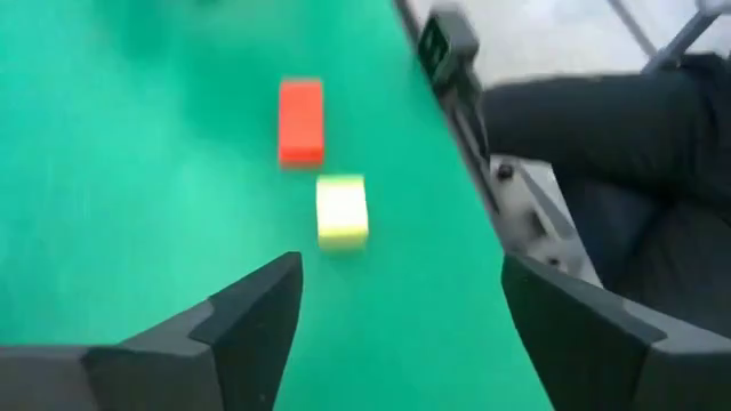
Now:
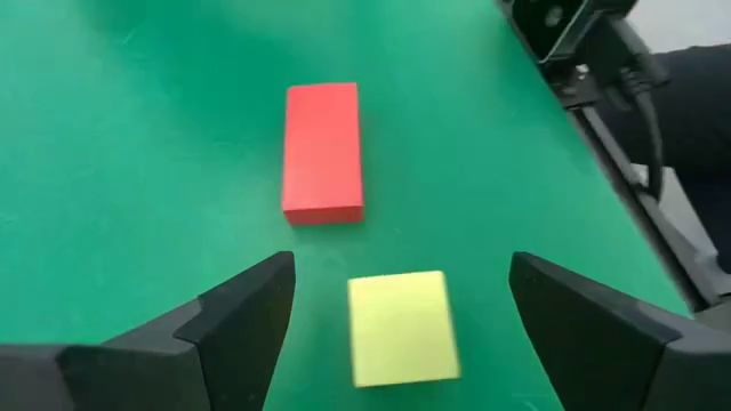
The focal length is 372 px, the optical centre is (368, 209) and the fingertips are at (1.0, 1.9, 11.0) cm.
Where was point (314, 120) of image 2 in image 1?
[296, 102]
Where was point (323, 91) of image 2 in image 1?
[302, 86]
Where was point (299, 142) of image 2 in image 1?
[288, 114]
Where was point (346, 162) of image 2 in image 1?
[315, 126]
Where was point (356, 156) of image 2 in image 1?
[321, 123]
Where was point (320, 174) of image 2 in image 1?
[300, 131]
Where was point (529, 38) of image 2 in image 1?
[425, 66]
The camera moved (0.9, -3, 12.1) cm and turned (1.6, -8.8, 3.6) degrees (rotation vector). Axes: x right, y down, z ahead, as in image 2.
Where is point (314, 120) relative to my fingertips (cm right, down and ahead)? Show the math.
Same point in image 1: (296, 102)
Lens distortion: small
Corrected for the turn = (296, 102) rotated by (-1.6, 8.8, -3.6) degrees = (348, 118)
Disparity in x = 348 - 314 = 34 px
Pixels from centre = 348 - 368 = -20 px
Depth = (focal length * move right - pixels from centre * move ahead) / disparity = (372 * 0.9 - (-20) * 12.1) / 34 = (334.8 - (-242)) / 34 = 576.8 / 34 = 17.0 cm
Right of the camera = (x - centre x) * depth / focal length = (314 - 368) * 17.0 / 372 = -2.5 cm
Down from the camera = (y - centre y) * depth / focal length = (120 - 209) * 17.0 / 372 = -4.1 cm
From the fingertips = (right, down, depth) - fingertips = (-2.5, -4.1, 17.0) - (1.0, 1.9, 11.0) = (-3.5, -6.0, 6.0) cm
Would the fingertips close on that exact spot? no
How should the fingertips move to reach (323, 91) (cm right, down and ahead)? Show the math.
Same point in image 1: (302, 86)
Lens distortion: small
Corrected for the turn = (302, 86) rotated by (-1.6, 8.8, -3.6) degrees = (353, 102)
Disparity in x = 353 - 323 = 30 px
Pixels from centre = 353 - 368 = -15 px
Depth = (focal length * move right - pixels from centre * move ahead) / disparity = (372 * 0.9 - (-15) * 12.1) / 30 = (334.8 - (-181.5)) / 30 = 516.3 / 30 = 17.2 cm
Right of the camera = (x - centre x) * depth / focal length = (323 - 368) * 17.2 / 372 = -2.1 cm
Down from the camera = (y - centre y) * depth / focal length = (91 - 209) * 17.2 / 372 = -5.5 cm
From the fingertips = (right, down, depth) - fingertips = (-2.1, -5.5, 17.2) - (1.0, 1.9, 11.0) = (-3.1, -7.4, 6.2) cm
Would the fingertips close on that exact spot? no
